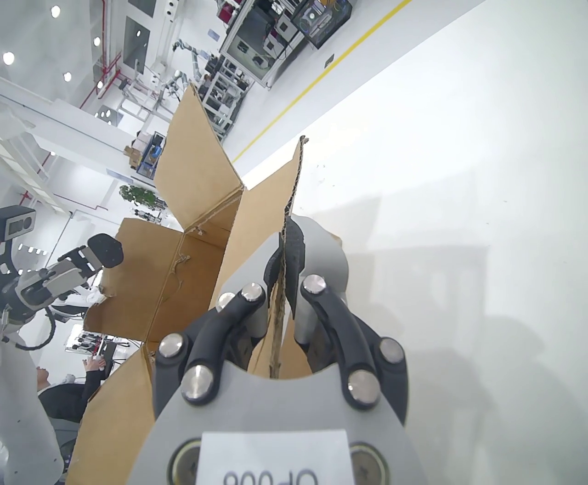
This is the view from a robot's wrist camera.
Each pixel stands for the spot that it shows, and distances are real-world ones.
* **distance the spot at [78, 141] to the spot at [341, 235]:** 21 feet
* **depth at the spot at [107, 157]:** 15 feet
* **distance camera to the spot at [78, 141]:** 15 feet
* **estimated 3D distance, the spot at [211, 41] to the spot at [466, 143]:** 21 feet
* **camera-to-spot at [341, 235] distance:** 1 foot
